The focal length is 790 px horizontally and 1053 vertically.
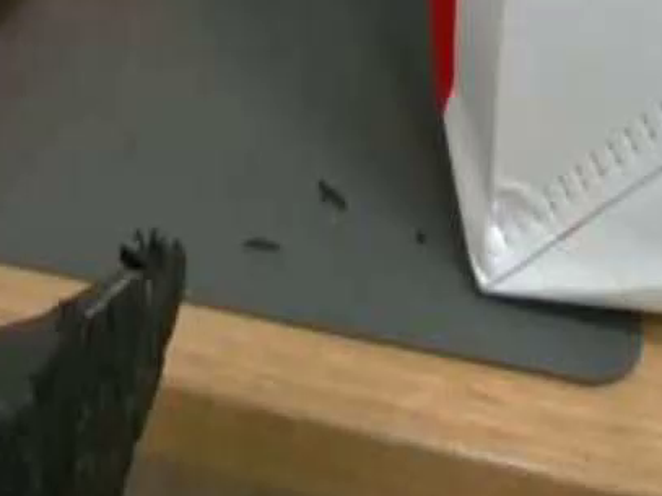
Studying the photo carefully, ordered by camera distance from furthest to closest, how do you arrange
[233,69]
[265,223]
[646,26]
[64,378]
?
[233,69], [265,223], [646,26], [64,378]

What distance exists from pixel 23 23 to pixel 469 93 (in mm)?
202

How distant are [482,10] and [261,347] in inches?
3.50

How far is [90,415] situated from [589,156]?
0.449ft

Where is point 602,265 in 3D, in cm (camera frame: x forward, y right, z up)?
(20.4, 7.3, -0.4)

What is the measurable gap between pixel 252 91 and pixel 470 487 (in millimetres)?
150

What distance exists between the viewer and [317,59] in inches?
12.33

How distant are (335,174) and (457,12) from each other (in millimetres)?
67

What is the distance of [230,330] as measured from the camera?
223mm

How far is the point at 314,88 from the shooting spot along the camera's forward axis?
11.83 inches

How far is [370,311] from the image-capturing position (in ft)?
0.732

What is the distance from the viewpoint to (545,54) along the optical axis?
0.189 metres

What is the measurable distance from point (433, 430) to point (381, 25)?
6.59 inches

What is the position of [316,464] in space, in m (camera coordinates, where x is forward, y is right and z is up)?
(0.210, -0.003, -0.043)

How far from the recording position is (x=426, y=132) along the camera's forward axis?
0.276 meters

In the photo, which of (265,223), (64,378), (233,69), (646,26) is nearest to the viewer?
(64,378)

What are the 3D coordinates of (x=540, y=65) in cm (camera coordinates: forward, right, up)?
(19.1, 5.2, 3.4)

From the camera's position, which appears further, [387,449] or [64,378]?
[387,449]

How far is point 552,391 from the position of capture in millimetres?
203

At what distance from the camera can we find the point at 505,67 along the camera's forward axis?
7.69 inches

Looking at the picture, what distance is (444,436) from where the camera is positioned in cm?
19.7

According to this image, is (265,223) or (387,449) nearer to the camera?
(387,449)
